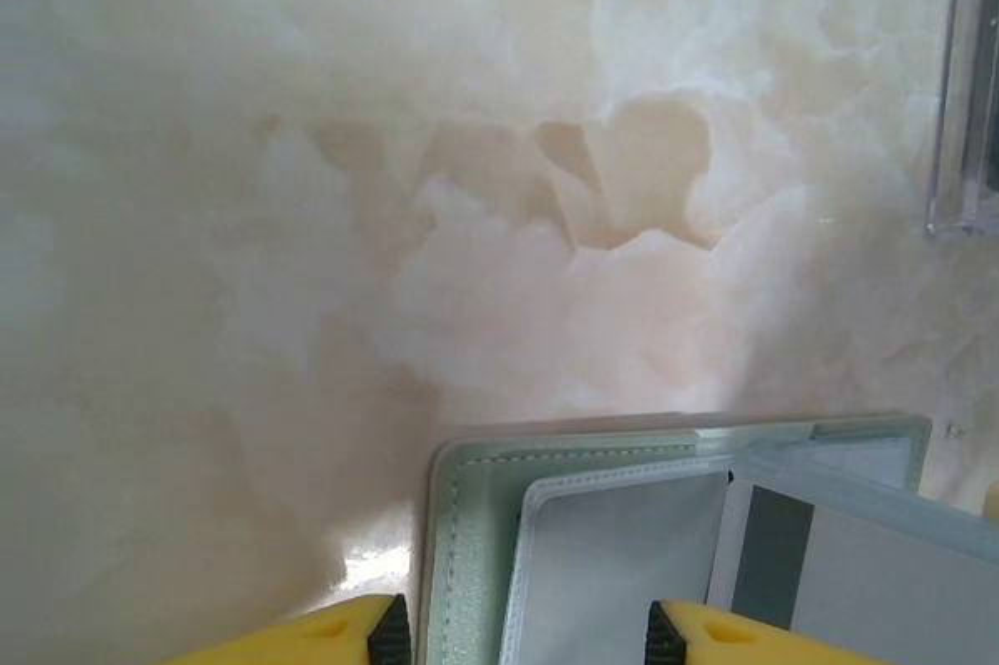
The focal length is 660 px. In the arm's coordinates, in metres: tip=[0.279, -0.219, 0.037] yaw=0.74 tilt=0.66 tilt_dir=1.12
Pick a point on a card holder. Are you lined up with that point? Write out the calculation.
Card holder: pixel (448, 619)
Spot straight below the gripper: (449, 566)
Error right in the image ≈ 0.000 m
Error up in the image ≈ -0.011 m
Image right, in the arm's axes = (cos(yaw), sin(yaw)) = (cos(0.74), sin(0.74)) = (0.738, 0.674)
Image up, in the arm's axes = (-sin(yaw), cos(yaw)) = (-0.674, 0.738)
Move = error right × image right + error up × image up = 0.000 × (0.738, 0.674) + (-0.011) × (-0.674, 0.738) = (0.007, -0.008) m
Goal = tip + move = (0.279, -0.219) + (0.007, -0.008) = (0.286, -0.227) m
Length of the move = √(0.007² + (-0.008)²) = 0.011 m
Lined up (within 0.02 m)? 0.011 < 0.02, so yes
